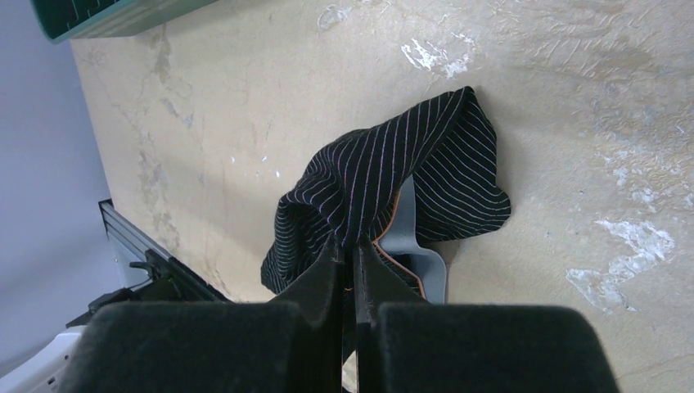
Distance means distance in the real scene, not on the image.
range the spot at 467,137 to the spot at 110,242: 32.7 in
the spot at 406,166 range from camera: 6.6 in
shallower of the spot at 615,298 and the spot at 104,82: the spot at 615,298
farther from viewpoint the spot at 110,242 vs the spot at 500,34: the spot at 110,242
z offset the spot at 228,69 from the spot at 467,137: 5.2 in
